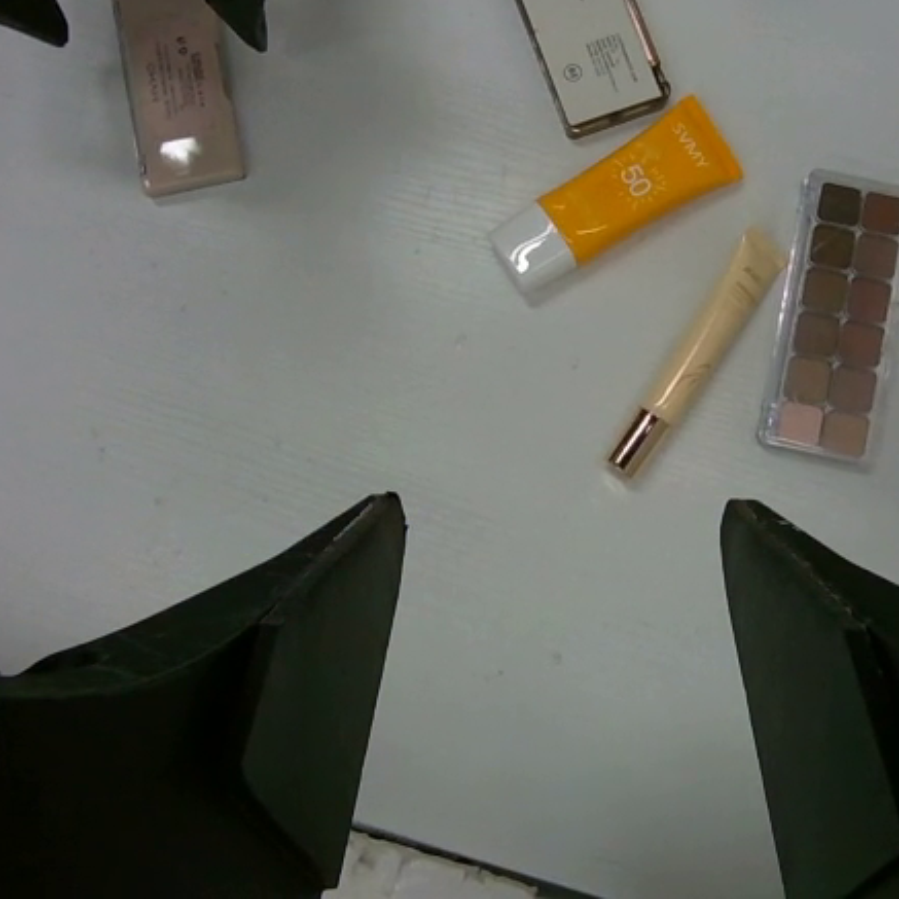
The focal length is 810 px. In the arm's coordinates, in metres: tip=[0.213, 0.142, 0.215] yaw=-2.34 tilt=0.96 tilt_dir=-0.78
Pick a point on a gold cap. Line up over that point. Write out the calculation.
Gold cap: at (644, 430)
Spot straight below the gripper: (561, 500)
Offset right in the image ≈ 0.036 m
Offset up in the image ≈ 0.029 m
Image right, in the arm's axes = (cos(yaw), sin(yaw)) = (cos(-2.34), sin(-2.34)) = (-0.696, -0.718)
Image up, in the arm's axes = (-sin(yaw), cos(yaw)) = (0.718, -0.696)
Move = offset right × image right + offset up × image up = 0.036 × (-0.696, -0.718) + 0.029 × (0.718, -0.696) = (-0.004, -0.046) m
New position = tip + move = (0.213, 0.142) + (-0.004, -0.046) = (0.209, 0.096) m
Distance to move = √((-0.004)² + (-0.046)²) = 0.046 m
Lined up already (within 0.02 m)? 0.046 ≥ 0.02, so no
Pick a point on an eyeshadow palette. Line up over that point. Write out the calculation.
Eyeshadow palette: at (856, 221)
Spot straight below the gripper: (561, 500)
Offset right in the image ≈ 0.135 m
Offset up in the image ≈ 0.125 m
Image right, in the arm's axes = (cos(yaw), sin(yaw)) = (cos(-2.34), sin(-2.34)) = (-0.696, -0.718)
Image up, in the arm's axes = (-sin(yaw), cos(yaw)) = (0.718, -0.696)
Move = offset right × image right + offset up × image up = 0.135 × (-0.696, -0.718) + 0.125 × (0.718, -0.696) = (-0.004, -0.184) m
New position = tip + move = (0.213, 0.142) + (-0.004, -0.184) = (0.209, -0.042) m
Distance to move = √((-0.004)² + (-0.184)²) = 0.184 m
Lined up already (within 0.02 m)? 0.184 ≥ 0.02, so no
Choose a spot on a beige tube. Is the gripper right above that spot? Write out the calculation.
Beige tube: at (756, 266)
Spot straight below the gripper: (561, 500)
Offset right in the image ≈ 0.087 m
Offset up in the image ≈ 0.102 m
Image right, in the arm's axes = (cos(yaw), sin(yaw)) = (cos(-2.34), sin(-2.34)) = (-0.696, -0.718)
Image up, in the arm's axes = (-sin(yaw), cos(yaw)) = (0.718, -0.696)
Move = offset right × image right + offset up × image up = 0.087 × (-0.696, -0.718) + 0.102 × (0.718, -0.696) = (0.013, -0.133) m
New position = tip + move = (0.213, 0.142) + (0.013, -0.133) = (0.226, 0.009) m
Distance to move = √(0.013² + (-0.133)²) = 0.134 m
Lined up (within 0.02 m)? 0.134 ≥ 0.02, so no
